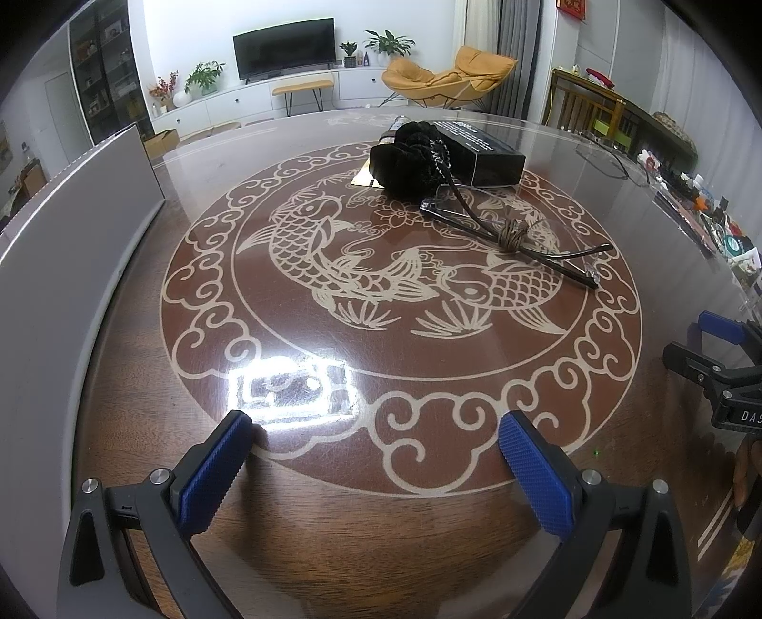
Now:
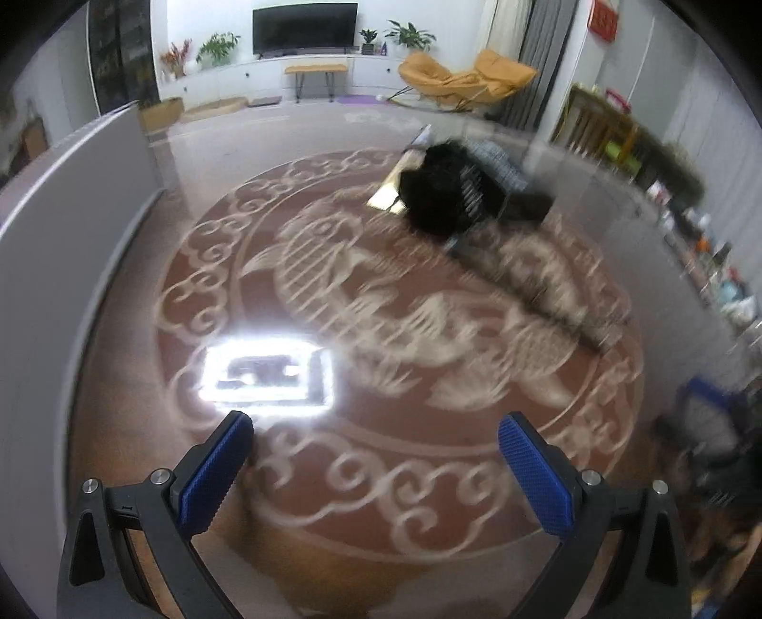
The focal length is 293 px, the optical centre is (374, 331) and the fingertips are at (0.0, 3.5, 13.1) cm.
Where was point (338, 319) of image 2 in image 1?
[321, 275]
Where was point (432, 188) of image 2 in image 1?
[401, 160]
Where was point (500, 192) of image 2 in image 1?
[471, 160]
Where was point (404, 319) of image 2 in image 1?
[383, 269]
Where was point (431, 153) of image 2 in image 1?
[399, 132]
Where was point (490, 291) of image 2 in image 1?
[467, 241]
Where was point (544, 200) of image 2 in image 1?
[513, 162]
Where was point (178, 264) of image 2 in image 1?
[181, 253]
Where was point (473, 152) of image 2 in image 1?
[441, 128]
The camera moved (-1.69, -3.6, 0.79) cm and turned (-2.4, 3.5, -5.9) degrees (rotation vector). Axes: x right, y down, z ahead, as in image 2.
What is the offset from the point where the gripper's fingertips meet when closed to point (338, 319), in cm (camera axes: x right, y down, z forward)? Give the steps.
In image 1: (321, 275)
Lens distortion: small
With the camera's turn undone = (321, 275) rotated by (2.4, -3.5, 5.9) degrees = (309, 255)
Disparity in y = 255 - 319 = -64 px
Pixels from centre = 255 - 331 = -76 px
Depth = (focal length × move down - pixels from centre × move ahead) / disparity = (293 × (-3.6) - (-76) × 0.79) / (-64) = (-1054.8 - (-60.04)) / (-64) = -994.76 / (-64) = 15.5 cm
Right of the camera = (x - centre x) × depth / focal length = (338 - 374) × 15.5 / 293 = -1.9 cm
Down from the camera = (y - centre y) × depth / focal length = (319 - 331) × 15.5 / 293 = -0.6 cm
Offset = (right, down, depth) - fingertips = (-1.9, -0.6, 15.5) - (0.0, 3.5, 13.1) = (-1.9, -4.1, 2.4) cm
Between the fingers? no
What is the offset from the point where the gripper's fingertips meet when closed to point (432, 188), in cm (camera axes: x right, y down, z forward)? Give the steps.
In image 1: (401, 160)
Lens distortion: too large to triangulate
Depth ≈ 16.7 cm
Right of the camera ≈ 3.6 cm
Down from the camera ≈ -9.0 cm
Offset = (right, down, depth) - fingertips = (3.6, -9.0, 16.7) - (0.0, 3.5, 13.1) = (3.6, -12.5, 3.6) cm
Between the fingers? no
